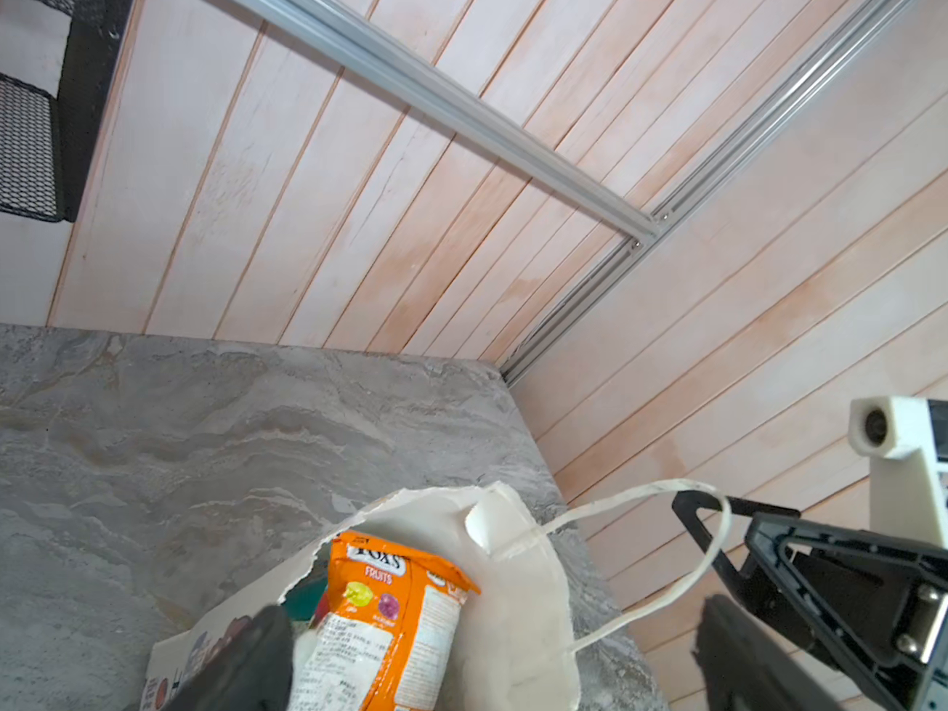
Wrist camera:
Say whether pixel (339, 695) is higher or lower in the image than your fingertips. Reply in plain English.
Pixel (339, 695) is lower in the image.
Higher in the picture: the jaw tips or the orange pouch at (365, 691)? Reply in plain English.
The jaw tips are higher in the picture.
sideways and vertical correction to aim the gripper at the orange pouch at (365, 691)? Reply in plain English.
Just 7.3 cm to the left and 19.6 cm down.
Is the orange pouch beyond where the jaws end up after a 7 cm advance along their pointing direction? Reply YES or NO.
YES.
